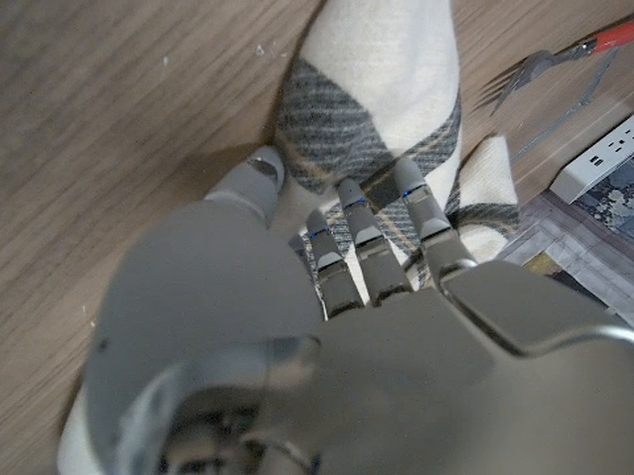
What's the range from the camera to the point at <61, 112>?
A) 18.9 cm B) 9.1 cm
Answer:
B
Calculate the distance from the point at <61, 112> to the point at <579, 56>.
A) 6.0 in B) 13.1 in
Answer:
B
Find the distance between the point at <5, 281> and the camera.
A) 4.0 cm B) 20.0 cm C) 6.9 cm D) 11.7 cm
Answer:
D
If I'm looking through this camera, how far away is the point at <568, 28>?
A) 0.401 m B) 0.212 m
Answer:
B
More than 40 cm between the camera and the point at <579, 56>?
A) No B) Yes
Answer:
A
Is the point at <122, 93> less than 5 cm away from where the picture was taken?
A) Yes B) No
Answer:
B
